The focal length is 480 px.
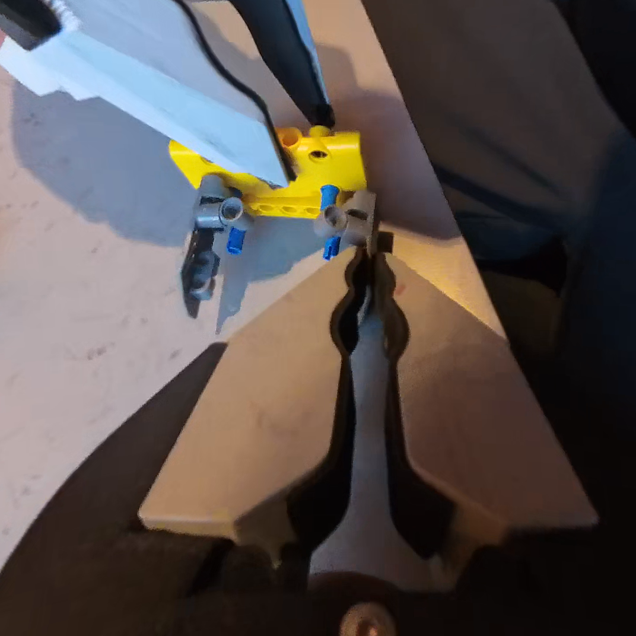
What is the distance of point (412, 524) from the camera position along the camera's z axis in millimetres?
74

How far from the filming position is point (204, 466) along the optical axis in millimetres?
75

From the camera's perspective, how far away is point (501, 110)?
26.4cm

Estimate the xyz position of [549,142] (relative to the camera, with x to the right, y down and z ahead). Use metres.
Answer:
(0.133, -0.100, 0.253)

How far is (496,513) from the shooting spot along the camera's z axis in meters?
0.064

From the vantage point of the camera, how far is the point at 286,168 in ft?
0.447

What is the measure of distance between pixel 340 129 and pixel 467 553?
153mm

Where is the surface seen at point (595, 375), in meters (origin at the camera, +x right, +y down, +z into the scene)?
(0.147, 0.030, 0.234)

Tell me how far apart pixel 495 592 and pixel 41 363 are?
0.180m

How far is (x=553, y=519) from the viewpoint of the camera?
62 mm

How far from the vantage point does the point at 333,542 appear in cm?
14.4

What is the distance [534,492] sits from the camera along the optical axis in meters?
0.066

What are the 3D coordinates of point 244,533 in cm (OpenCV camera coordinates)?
(-0.9, 2.9, 6.6)

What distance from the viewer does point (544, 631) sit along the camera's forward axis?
49 millimetres
